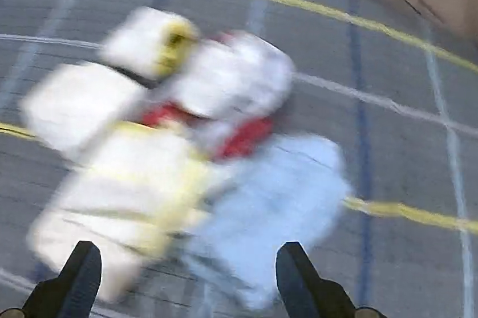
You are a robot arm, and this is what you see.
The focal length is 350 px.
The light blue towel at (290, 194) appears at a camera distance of 0.200 m.
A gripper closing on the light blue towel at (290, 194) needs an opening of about 0.062 m.
